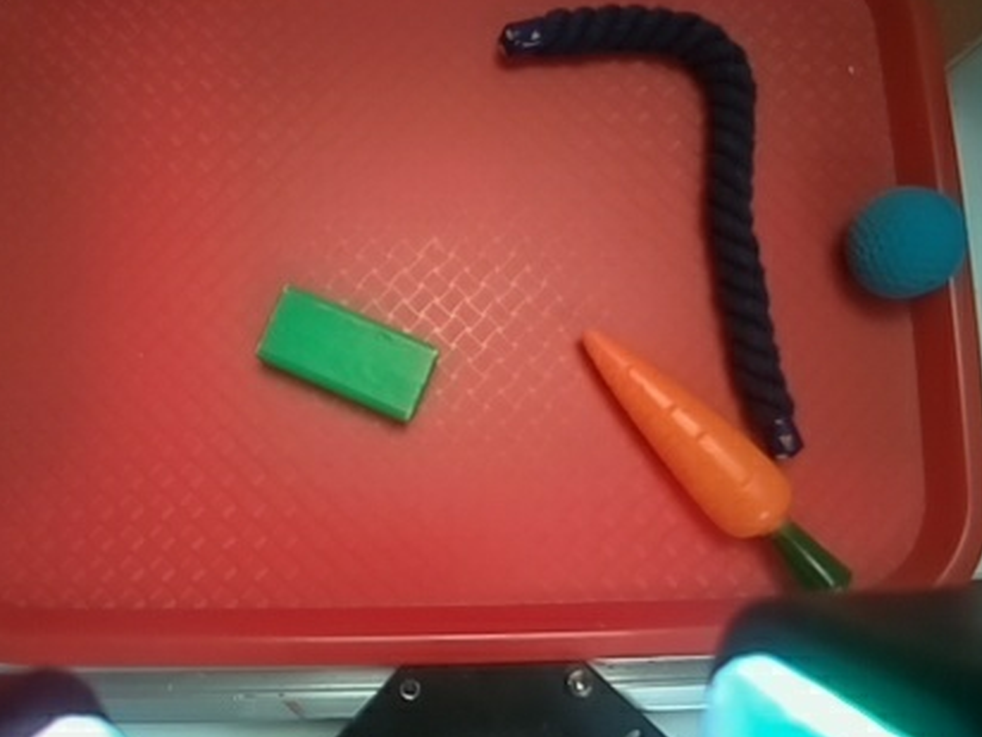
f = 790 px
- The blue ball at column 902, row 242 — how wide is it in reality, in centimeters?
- 4.2 centimeters
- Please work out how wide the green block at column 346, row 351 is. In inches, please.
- 1.2 inches
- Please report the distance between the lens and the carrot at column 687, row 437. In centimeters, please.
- 28.5 centimeters
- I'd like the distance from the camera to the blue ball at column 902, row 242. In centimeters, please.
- 28.0 centimeters
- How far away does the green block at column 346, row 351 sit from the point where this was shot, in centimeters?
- 28.6 centimeters
